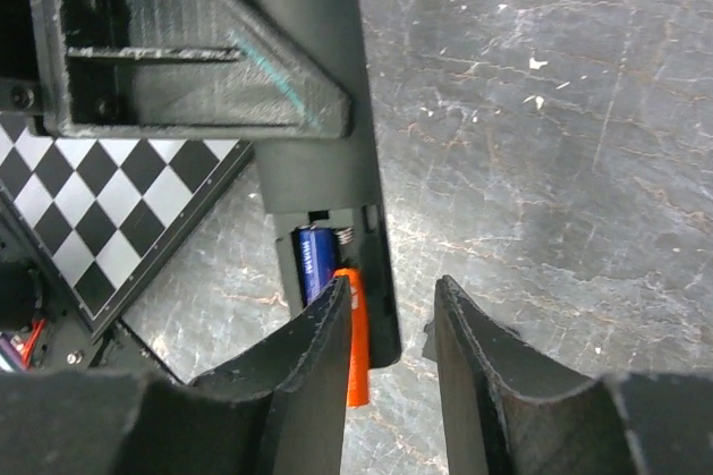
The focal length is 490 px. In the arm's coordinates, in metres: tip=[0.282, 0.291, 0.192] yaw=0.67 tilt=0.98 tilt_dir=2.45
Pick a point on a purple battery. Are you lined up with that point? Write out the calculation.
Purple battery: pixel (315, 238)
Where the gripper would land, going straight down: (481, 271)
Error right in the picture ≈ -0.024 m
Error up in the picture ≈ 0.014 m
Picture right, in the arm's axes = (cos(yaw), sin(yaw)) = (cos(0.67), sin(0.67)) = (0.784, 0.621)
Picture up, in the arm's axes = (-sin(yaw), cos(yaw)) = (-0.621, 0.784)
Move = error right × picture right + error up × picture up = -0.024 × (0.784, 0.621) + 0.014 × (-0.621, 0.784) = (-0.028, -0.004) m
New position = tip + move = (0.282, 0.291) + (-0.028, -0.004) = (0.254, 0.287) m
Length of the move = √((-0.028)² + (-0.004)²) = 0.028 m
Lined up (within 0.02 m)? 0.028 ≥ 0.02, so no
